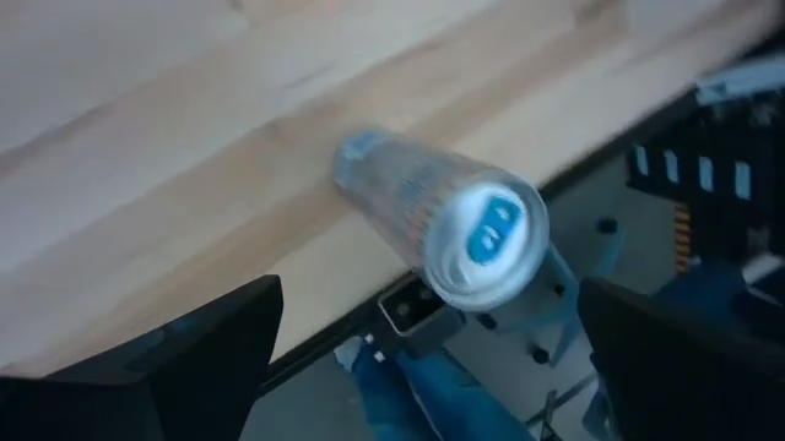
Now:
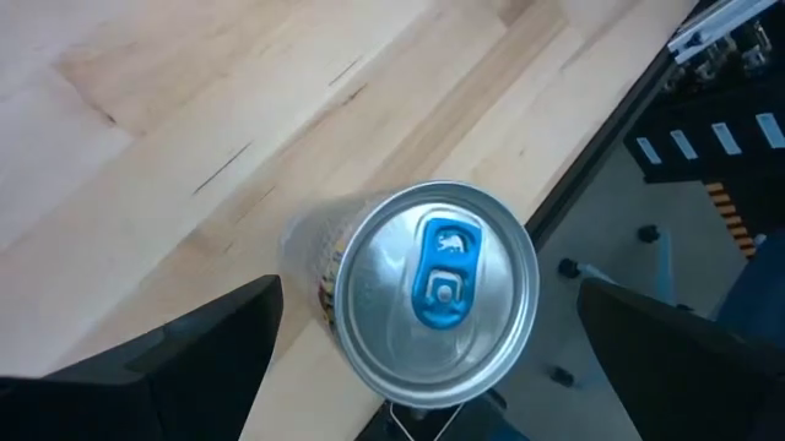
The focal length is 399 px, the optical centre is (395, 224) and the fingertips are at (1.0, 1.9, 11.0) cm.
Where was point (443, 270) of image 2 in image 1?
[486, 230]
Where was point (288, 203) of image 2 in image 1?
[349, 123]
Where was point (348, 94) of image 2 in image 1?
[426, 46]
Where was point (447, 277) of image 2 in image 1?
[491, 234]
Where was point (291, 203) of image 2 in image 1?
[351, 124]
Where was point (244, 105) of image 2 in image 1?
[340, 28]
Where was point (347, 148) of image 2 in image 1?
[409, 92]
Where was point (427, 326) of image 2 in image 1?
[470, 259]
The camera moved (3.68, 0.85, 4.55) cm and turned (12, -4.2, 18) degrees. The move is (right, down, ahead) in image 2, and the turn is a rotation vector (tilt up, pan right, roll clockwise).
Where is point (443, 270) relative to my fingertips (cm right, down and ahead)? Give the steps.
Same point in image 1: (486, 230)
Lens distortion: small
Corrected for the turn = (486, 230) rotated by (-12, 4.2, -18) degrees = (530, 280)
Parallax in x = 530 - 443 = 87 px
Pixels from centre = 530 - 395 = 135 px
Depth = (focal length × move right - pixels from centre × move ahead) / parallax = (399 × 3.68 - 135 × 4.55) / 87 = (1468.32 - 614.25) / 87 = 854.07 / 87 = 9.8 cm
Right of the camera = (x - centre x) × depth / focal length = (443 - 395) × 9.8 / 399 = 1.2 cm
Down from the camera = (y - centre y) × depth / focal length = (270 - 224) × 9.8 / 399 = 1.1 cm
From the fingertips = (right, down, depth) - fingertips = (1.2, 1.1, 9.8) - (1.0, 1.9, 11.0) = (0.2, -0.8, -1.2) cm
Between the fingers? maybe
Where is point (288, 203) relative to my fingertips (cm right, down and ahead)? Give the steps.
Same point in image 1: (349, 123)
Lens distortion: small
Corrected for the turn = (349, 123) rotated by (-12, 4.2, -18) degrees = (364, 222)
Parallax in x = 364 - 288 = 76 px
Pixels from centre = 364 - 395 = -31 px
Depth = (focal length × move right - pixels from centre × move ahead) / parallax = (399 × 3.68 - (-31) × 4.55) / 76 = (1468.32 - (-141.05)) / 76 = 1609.37 / 76 = 21.2 cm
Right of the camera = (x - centre x) × depth / focal length = (288 - 395) × 21.2 / 399 = -5.7 cm
Down from the camera = (y - centre y) × depth / focal length = (203 - 224) × 21.2 / 399 = -1.1 cm
From the fingertips = (right, down, depth) - fingertips = (-5.7, -1.1, 21.2) - (1.0, 1.9, 11.0) = (-6.7, -3.0, 10.2) cm
Between the fingers? no
